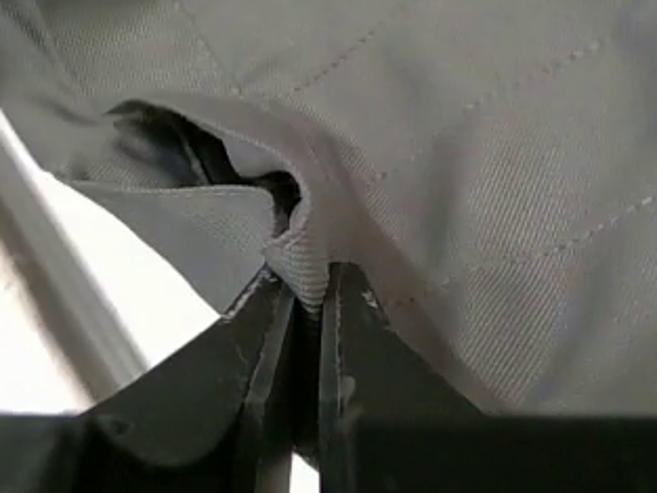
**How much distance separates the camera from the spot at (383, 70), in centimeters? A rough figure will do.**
21 centimeters

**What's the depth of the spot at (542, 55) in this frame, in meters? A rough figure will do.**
0.19 meters

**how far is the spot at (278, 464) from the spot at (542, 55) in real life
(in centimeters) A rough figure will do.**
12 centimeters

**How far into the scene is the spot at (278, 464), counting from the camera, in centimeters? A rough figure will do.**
11 centimeters

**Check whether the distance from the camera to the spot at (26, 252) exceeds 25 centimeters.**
yes

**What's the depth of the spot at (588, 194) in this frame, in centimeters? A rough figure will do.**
18 centimeters

